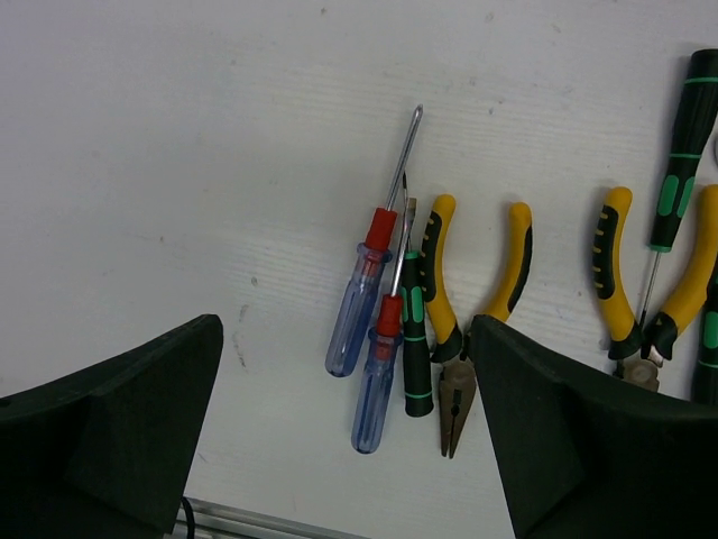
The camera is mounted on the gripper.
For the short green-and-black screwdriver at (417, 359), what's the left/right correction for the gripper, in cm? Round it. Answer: 4 centimeters to the right
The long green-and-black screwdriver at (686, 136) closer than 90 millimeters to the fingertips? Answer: no
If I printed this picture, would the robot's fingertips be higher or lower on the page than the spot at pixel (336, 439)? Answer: higher
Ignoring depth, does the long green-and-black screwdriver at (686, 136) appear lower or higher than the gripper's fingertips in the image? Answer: higher
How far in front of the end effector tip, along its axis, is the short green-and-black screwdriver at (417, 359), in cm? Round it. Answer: ~4 centimeters
